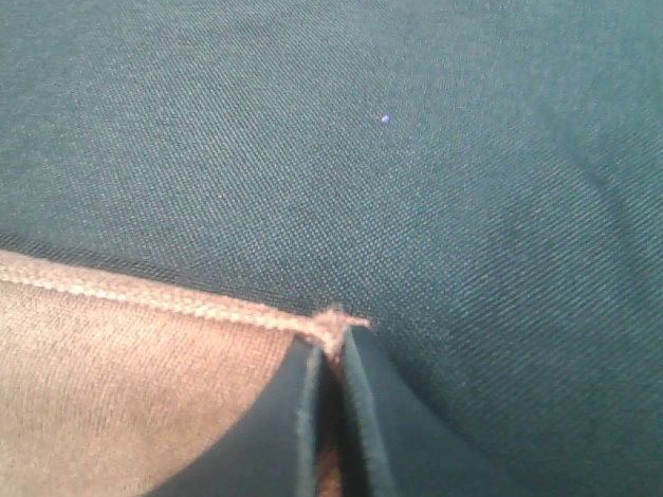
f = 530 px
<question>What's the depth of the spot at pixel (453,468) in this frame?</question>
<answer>6.8 cm</answer>
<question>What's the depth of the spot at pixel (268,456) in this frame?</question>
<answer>7.1 cm</answer>
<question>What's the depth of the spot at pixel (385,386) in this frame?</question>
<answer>9.1 cm</answer>
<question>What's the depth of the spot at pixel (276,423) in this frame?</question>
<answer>8.0 cm</answer>
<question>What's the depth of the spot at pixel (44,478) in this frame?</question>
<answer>11.9 cm</answer>
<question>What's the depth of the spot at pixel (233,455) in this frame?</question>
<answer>7.1 cm</answer>
